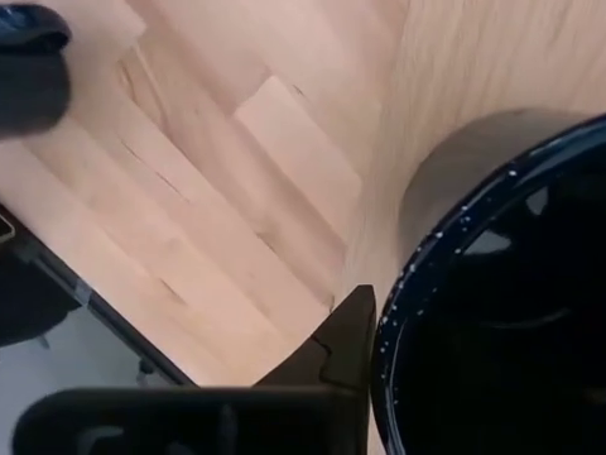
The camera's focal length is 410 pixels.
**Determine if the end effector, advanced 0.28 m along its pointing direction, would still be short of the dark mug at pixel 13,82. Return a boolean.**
false

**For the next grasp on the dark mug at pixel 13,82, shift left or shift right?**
left

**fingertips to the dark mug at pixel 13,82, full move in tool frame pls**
0.218 m to the left, 0.053 m up and 0.164 m forward

